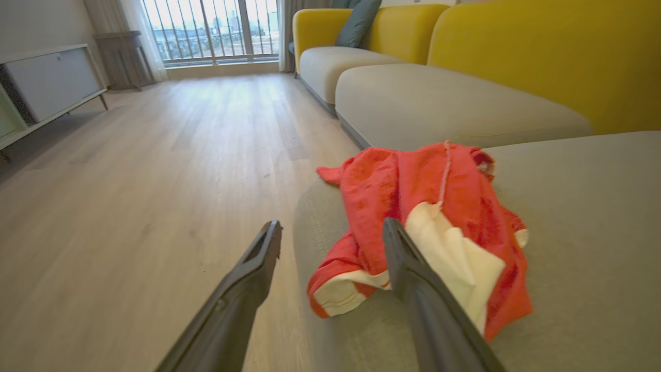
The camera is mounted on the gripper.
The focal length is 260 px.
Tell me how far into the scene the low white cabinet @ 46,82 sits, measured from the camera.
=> The camera is 151.1 cm from the low white cabinet @ 46,82.
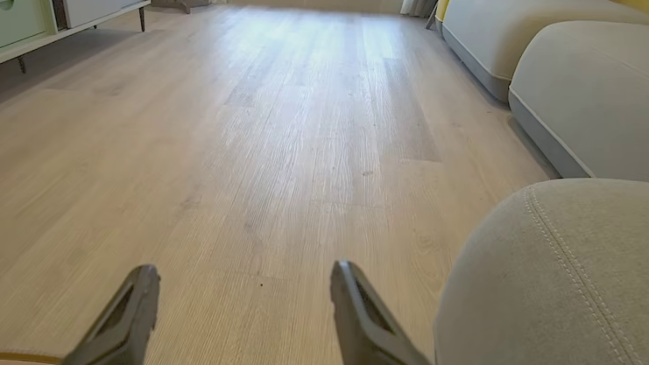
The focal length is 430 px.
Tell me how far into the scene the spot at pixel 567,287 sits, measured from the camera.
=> The camera is 38.4 cm from the spot at pixel 567,287.
